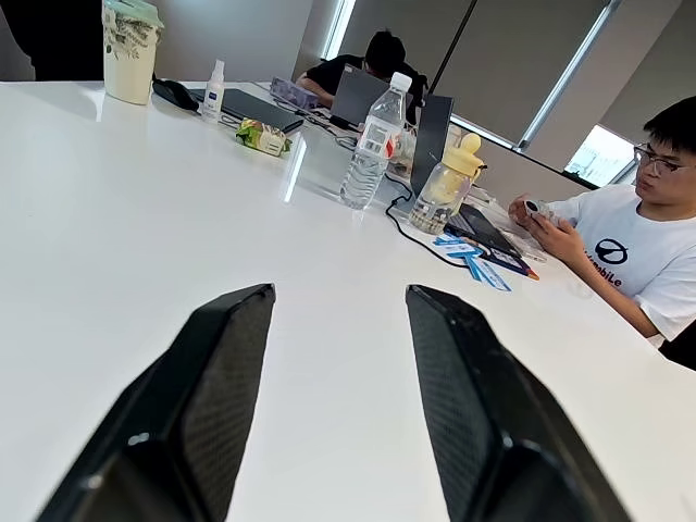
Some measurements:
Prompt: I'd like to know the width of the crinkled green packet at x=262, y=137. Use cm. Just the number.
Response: 5.4

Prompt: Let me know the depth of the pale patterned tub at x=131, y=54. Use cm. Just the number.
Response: 56.3

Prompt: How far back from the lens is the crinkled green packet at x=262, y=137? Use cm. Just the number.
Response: 68.7

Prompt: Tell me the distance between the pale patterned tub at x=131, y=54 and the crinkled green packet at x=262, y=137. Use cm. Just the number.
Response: 24.8

